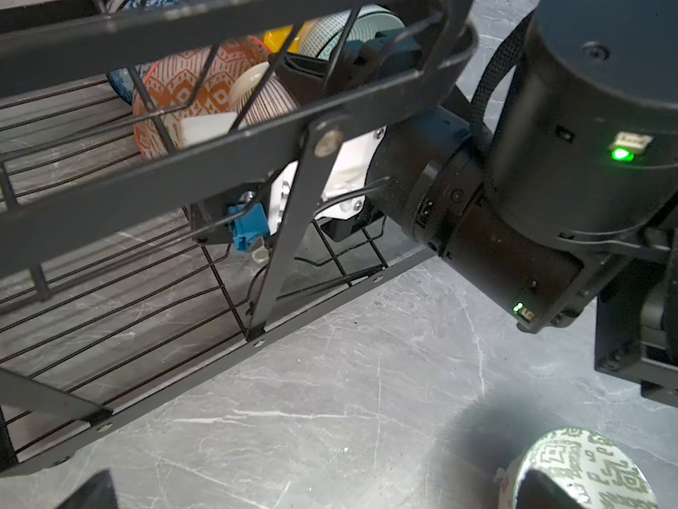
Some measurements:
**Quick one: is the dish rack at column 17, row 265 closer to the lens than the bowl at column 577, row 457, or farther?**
closer

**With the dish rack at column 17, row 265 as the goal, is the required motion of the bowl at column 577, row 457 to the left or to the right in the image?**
left

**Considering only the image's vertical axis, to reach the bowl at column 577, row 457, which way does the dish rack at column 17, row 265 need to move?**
down

